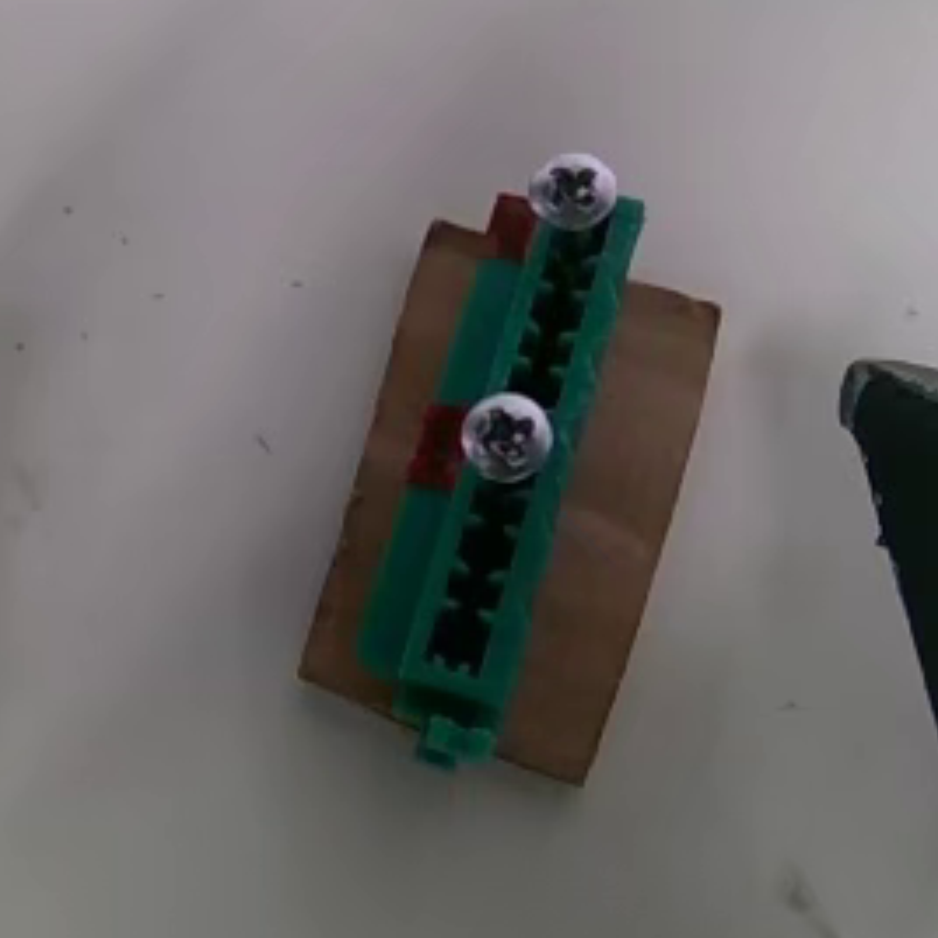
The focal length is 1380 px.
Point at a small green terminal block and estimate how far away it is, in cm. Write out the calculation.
Position in the image: (523, 474)
Edges: (417, 729), (567, 230)
Size in pixels = √((567 - 417)² + (729 - 230)²) = 521 px
Actual size ≈ 4.2 cm
Distance from the camera = focal length · actual size / size in pixels = 1380 · 4.2 / 521 = 11.1 cm
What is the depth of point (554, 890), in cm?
10.9
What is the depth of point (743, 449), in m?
0.118
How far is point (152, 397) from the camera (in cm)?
12.7
